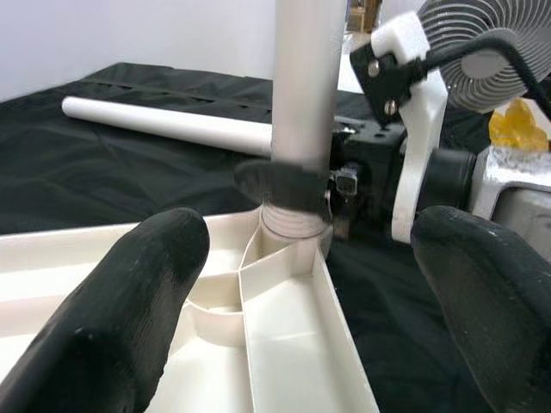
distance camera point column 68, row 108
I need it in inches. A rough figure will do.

18 in

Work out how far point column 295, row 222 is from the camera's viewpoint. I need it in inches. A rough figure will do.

8 in

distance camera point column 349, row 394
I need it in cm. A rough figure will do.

17 cm

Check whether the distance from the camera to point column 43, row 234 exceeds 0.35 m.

no

